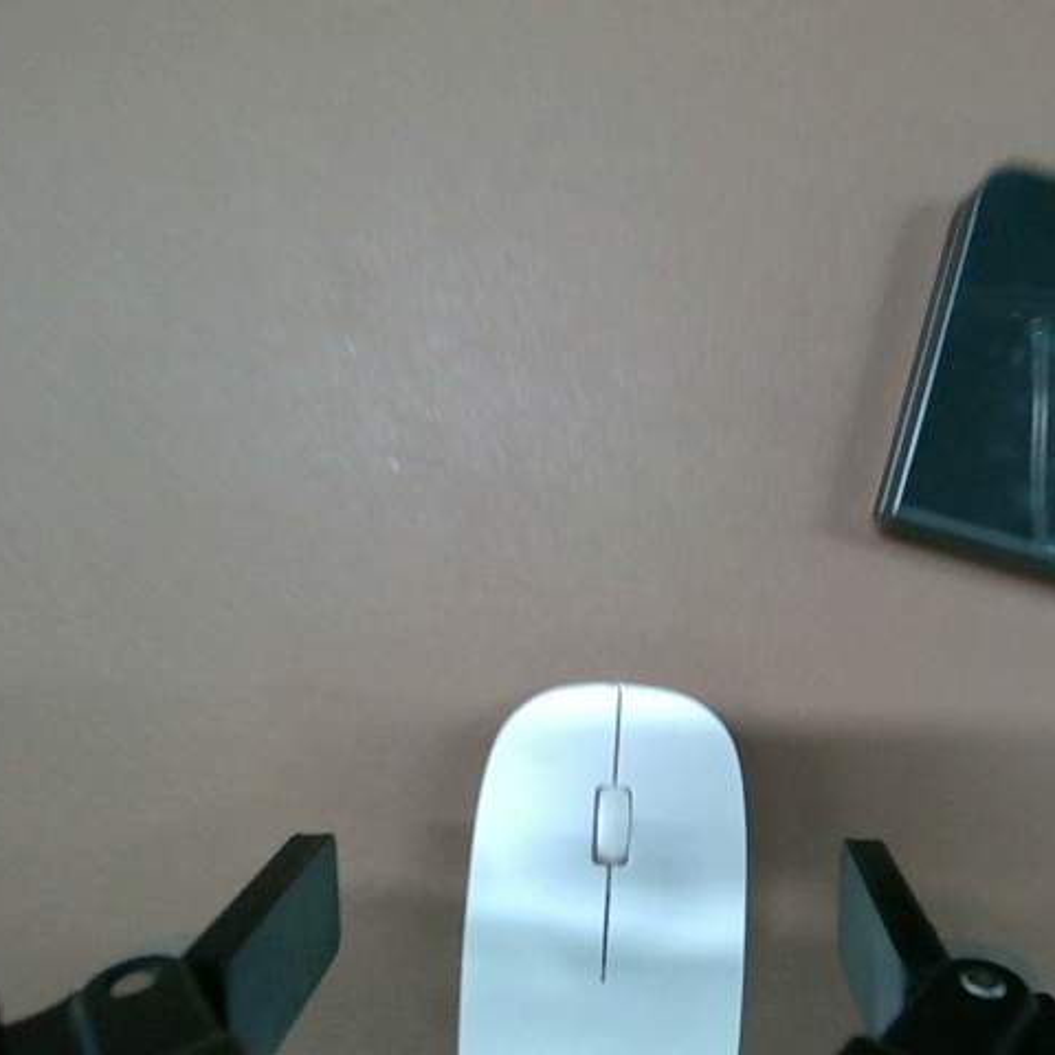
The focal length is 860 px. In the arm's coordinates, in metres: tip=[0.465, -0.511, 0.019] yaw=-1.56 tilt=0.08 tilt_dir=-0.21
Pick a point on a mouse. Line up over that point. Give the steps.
Mouse: at (605, 880)
Where the gripper would land: (591, 852)
Error right in the picture ≈ 0.002 m
Error up in the picture ≈ -0.005 m
Picture right, in the arm's axes = (cos(yaw), sin(yaw)) = (cos(-1.56), sin(-1.56)) = (0.011, -1.000)
Picture up, in the arm's axes = (-sin(yaw), cos(yaw)) = (1.000, 0.011)
Move = error right * picture right + error up * picture up = 0.002 * (0.011, -1.000) + (-0.005) * (1.000, 0.011) = (-0.005, -0.002) m
New position = tip + move = (0.465, -0.511) + (-0.005, -0.002) = (0.460, -0.513) m
Distance to move = sqrt((-0.005)^2 + (-0.002)^2) = 0.005 m
Lined up before the move (within 0.02 m)? 0.005 < 0.02, so yes
